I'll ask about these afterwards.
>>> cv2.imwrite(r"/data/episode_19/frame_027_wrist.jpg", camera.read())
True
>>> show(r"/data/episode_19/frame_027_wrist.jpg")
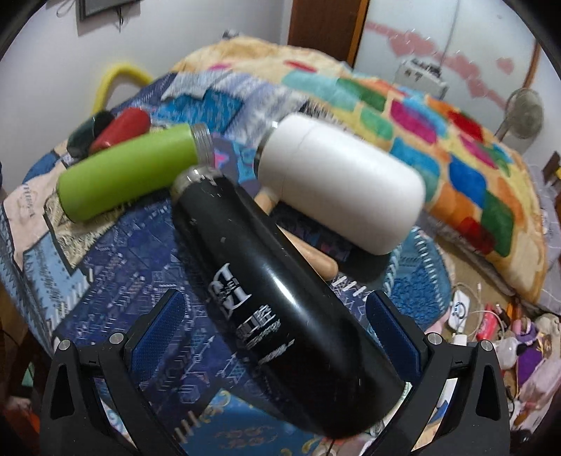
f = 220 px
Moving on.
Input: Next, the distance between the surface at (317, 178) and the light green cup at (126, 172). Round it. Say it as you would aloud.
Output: eighteen centimetres
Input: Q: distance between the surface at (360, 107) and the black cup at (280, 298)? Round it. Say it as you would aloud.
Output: fifty-one centimetres
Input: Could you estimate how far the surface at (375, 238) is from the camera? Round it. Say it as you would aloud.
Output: sixteen centimetres
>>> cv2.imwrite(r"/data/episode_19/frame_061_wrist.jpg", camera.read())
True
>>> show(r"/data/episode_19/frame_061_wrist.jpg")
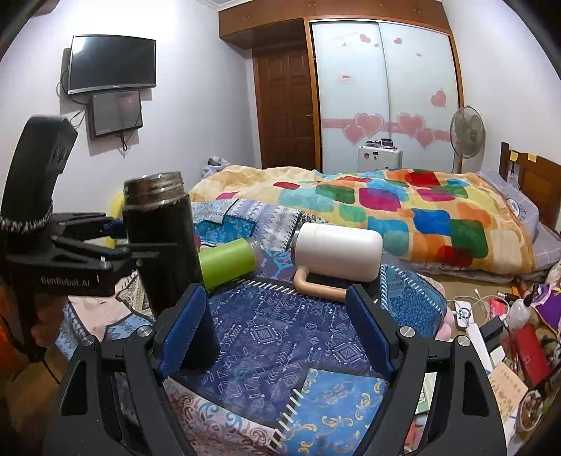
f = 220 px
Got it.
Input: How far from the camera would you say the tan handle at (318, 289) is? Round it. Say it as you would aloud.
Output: thirty-one centimetres
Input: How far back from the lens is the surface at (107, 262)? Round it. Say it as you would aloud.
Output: nine centimetres
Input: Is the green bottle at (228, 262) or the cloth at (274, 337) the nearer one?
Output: the cloth
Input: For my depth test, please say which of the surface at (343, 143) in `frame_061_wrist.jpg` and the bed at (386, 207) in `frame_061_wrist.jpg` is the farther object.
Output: the surface at (343, 143) in `frame_061_wrist.jpg`
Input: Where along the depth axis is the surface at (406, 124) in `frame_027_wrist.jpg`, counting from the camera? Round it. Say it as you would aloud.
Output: forty-four centimetres
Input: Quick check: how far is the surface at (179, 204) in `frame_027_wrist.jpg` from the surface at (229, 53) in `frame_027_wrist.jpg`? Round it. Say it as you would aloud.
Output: seventy-four centimetres
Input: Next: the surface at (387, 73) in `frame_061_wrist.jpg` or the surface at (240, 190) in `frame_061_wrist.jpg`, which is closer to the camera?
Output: the surface at (240, 190) in `frame_061_wrist.jpg`
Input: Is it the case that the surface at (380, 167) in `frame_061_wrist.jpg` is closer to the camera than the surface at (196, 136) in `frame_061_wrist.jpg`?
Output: yes
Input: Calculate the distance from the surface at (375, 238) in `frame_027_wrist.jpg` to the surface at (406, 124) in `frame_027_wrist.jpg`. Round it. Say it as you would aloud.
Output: forty-nine centimetres
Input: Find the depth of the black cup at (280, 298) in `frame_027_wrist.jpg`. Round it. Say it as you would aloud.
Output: ten centimetres
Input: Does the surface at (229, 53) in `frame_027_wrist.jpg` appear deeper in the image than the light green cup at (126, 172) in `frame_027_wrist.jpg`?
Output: yes
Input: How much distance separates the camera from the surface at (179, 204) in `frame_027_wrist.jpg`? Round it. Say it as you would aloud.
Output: fourteen centimetres
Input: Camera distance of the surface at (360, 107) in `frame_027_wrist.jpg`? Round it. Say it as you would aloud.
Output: forty-three centimetres
